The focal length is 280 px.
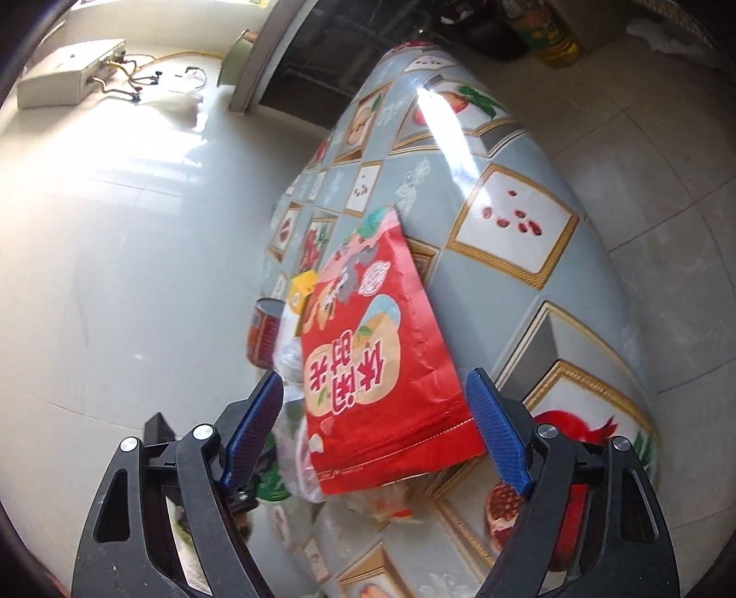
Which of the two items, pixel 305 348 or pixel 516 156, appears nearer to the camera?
pixel 516 156

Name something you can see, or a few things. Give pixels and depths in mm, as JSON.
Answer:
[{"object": "red snack bag", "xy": [372, 368], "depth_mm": 160}]

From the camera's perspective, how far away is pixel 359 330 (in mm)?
179

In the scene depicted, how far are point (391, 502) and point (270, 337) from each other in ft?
0.913

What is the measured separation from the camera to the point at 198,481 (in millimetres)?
49

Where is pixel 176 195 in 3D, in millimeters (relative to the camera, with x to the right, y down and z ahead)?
(-544, -293, 590)

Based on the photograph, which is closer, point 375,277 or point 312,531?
point 375,277

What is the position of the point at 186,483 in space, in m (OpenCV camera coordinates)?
(-0.047, 0.045, 0.047)

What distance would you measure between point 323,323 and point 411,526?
164 millimetres

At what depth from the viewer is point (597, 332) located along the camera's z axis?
0.334 feet

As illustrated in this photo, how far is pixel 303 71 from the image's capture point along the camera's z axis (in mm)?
1015

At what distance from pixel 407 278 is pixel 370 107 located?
1.078 ft

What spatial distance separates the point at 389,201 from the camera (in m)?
0.248

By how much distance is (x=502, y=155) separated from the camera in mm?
162

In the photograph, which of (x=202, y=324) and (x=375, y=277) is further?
(x=202, y=324)

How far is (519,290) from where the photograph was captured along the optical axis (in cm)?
12.9

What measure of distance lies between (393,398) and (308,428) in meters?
0.077

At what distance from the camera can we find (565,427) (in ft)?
0.309
